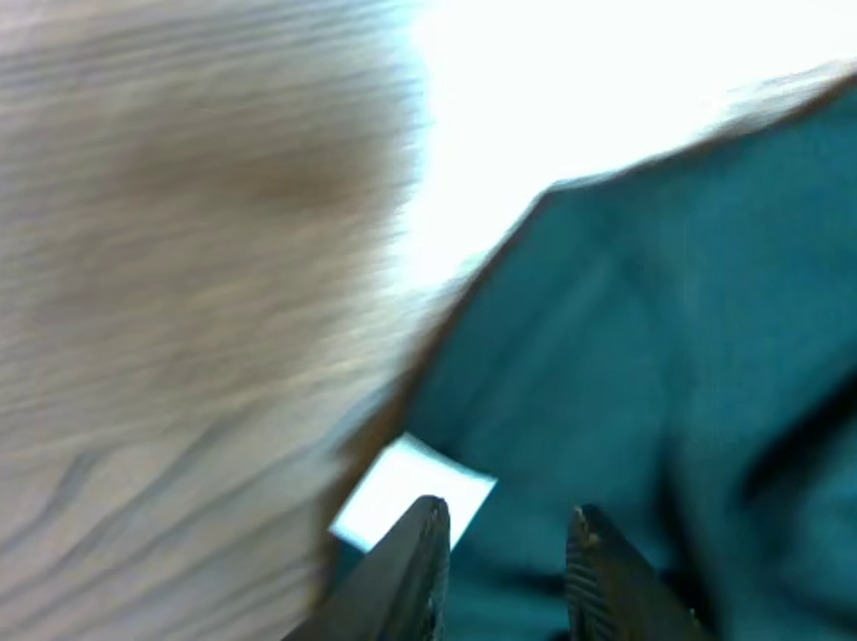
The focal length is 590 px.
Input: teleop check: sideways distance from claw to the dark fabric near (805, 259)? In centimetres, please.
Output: It's 8.5 cm to the right.
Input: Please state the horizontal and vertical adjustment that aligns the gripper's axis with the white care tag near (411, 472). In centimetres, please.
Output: You'd move 2.6 cm to the left and 3.5 cm down.
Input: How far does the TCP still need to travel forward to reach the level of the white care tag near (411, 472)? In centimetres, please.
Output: 5.3 cm.
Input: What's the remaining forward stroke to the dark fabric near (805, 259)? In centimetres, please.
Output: Something like 8.7 cm.
